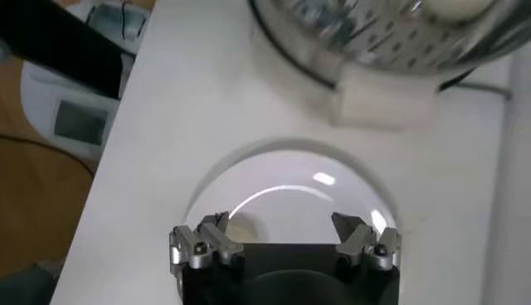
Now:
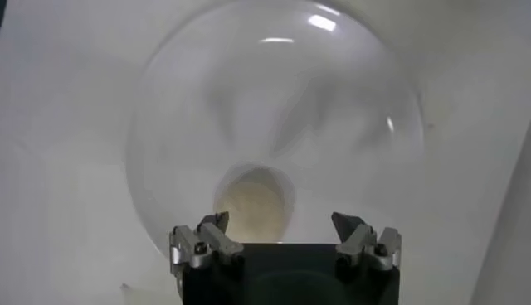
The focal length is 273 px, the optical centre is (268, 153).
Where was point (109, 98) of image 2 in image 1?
[163, 220]
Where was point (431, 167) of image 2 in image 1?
[421, 263]
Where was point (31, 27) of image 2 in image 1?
[113, 172]
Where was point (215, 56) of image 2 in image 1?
[242, 187]
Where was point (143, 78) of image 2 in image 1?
[188, 204]
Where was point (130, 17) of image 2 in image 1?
[181, 160]
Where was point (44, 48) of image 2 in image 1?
[120, 186]
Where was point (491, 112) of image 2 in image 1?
[463, 213]
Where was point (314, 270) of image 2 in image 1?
on the gripper
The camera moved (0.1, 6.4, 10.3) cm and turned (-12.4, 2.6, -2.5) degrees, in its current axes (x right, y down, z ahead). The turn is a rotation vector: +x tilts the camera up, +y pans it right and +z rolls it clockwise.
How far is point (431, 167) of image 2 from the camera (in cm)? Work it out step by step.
Match in image 1: (421, 263)
Lens distortion: small
Without the rotation = (421, 263) rotated by (12.4, -2.6, 2.5) degrees = (393, 203)
Parallax in x = 393 - 431 = -38 px
Pixels from centre = 393 - 268 = 125 px
Depth = (focal length × move right - pixels from centre × move ahead) / parallax = (273 × 0.1 - 125 × 10.3) / (-38) = (27.3 - 1287.5) / (-38) = -1260.2 / (-38) = 33.2 cm
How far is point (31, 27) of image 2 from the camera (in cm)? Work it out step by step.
Match in image 1: (113, 172)
Lens distortion: small
Without the rotation = (113, 172) rotated by (12.4, -2.6, 2.5) degrees = (95, 105)
Parallax in y = 105 - 27 = 78 px
Pixels from centre = 105 - 153 = -48 px
Depth = (focal length × move down - pixels from centre × move ahead) / parallax = (273 × 6.4 - (-48) × 10.3) / 78 = (1747.2 - (-494.4)) / 78 = 2241.6 / 78 = 28.7 cm
